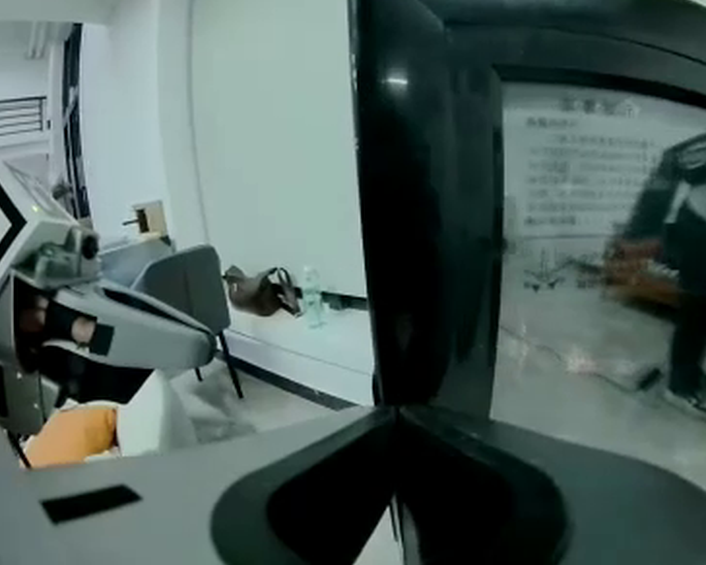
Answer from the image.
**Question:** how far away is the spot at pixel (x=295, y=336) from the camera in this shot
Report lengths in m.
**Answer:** 1.27

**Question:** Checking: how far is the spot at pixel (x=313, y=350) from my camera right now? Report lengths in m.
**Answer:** 1.22

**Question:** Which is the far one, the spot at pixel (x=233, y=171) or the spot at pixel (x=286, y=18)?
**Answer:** spot at pixel (x=233, y=171)

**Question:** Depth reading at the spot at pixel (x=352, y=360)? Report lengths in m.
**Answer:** 1.12

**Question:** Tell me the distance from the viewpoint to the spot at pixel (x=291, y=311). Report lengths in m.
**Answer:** 1.41

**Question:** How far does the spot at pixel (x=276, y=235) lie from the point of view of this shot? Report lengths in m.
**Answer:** 1.37

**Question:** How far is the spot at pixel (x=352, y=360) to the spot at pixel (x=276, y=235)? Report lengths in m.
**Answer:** 0.68

